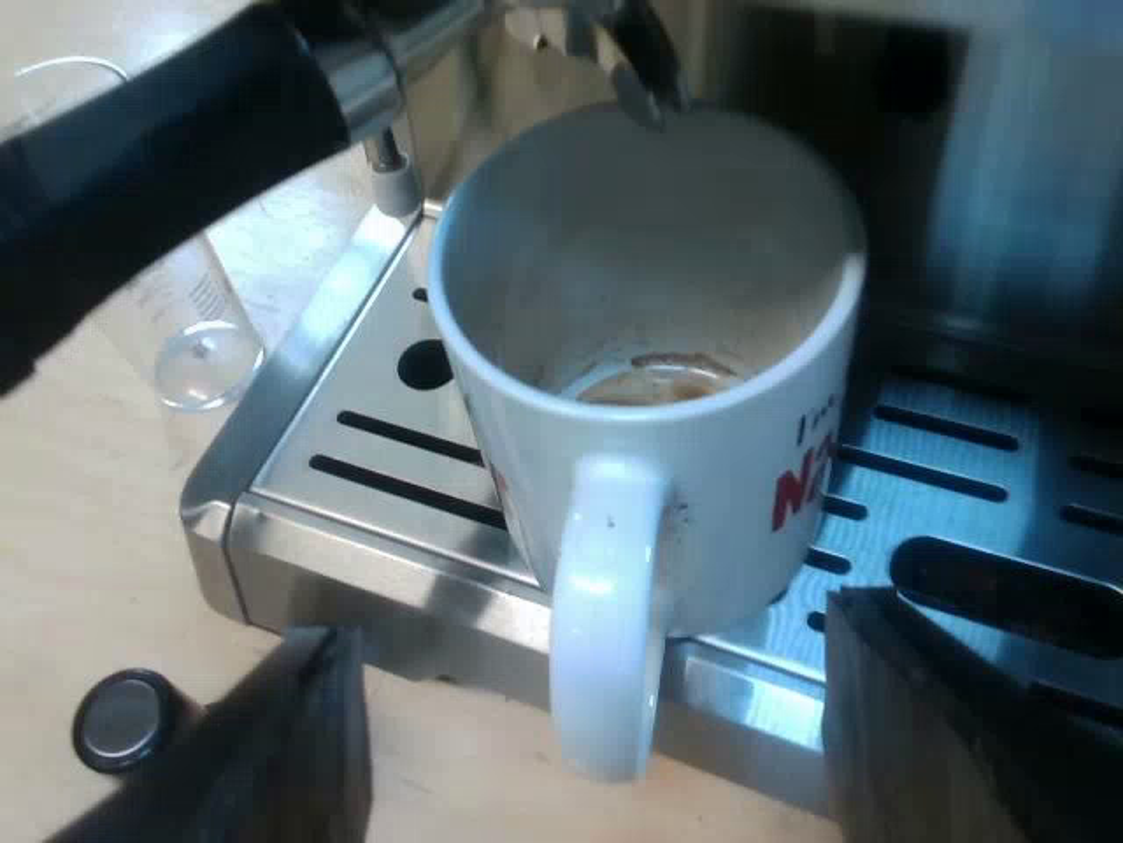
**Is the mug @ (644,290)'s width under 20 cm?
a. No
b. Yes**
b

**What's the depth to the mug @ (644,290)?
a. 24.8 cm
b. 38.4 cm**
a

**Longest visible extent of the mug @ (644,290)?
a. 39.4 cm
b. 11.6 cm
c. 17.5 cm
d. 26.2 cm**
b

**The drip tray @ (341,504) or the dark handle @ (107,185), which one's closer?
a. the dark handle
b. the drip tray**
a

